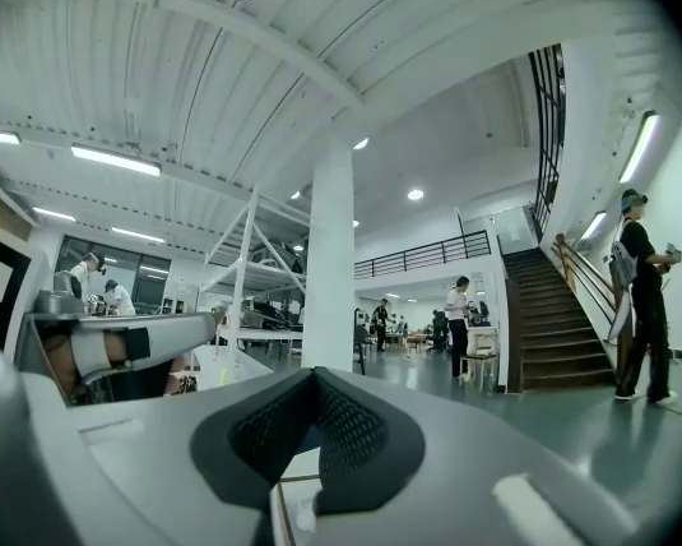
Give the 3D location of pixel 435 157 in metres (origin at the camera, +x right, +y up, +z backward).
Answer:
(2.763, 3.264, -4.879)

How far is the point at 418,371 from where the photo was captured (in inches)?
120.06

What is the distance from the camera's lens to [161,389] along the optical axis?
3.82 inches

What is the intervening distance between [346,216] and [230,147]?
1655 mm

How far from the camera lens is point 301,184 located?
204.2 cm

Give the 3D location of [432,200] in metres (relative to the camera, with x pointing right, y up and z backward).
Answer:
(3.180, 2.446, -6.217)

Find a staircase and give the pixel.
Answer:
(558, 325)

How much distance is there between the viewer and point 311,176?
191.2cm

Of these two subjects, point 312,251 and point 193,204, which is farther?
point 193,204

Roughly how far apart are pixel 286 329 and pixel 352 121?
6.254ft

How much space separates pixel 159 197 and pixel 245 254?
3.050 meters

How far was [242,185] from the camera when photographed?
239.9 cm

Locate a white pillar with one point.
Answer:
(329, 260)

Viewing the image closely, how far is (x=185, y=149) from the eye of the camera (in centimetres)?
161.2

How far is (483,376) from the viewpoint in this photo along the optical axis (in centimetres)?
196.9

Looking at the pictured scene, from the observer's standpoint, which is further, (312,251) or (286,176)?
(286,176)

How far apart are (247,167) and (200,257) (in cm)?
411.6

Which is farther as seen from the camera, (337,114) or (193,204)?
(193,204)

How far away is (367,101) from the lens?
49.81 inches
